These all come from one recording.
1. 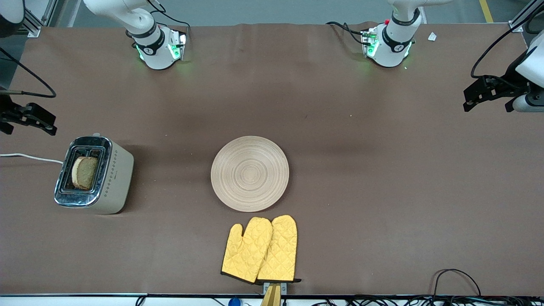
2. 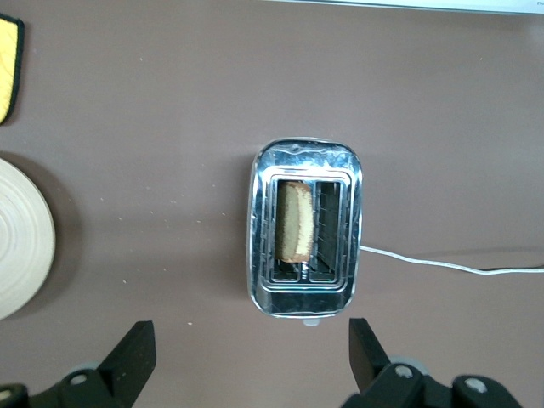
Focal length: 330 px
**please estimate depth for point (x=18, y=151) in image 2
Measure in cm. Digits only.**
56.6

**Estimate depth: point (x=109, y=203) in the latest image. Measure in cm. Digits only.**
58.4

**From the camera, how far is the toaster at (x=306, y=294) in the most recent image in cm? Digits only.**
44.6

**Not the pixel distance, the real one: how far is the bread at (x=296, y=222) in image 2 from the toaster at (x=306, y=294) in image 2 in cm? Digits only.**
9.9

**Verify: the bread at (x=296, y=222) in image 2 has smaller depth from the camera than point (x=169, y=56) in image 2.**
yes

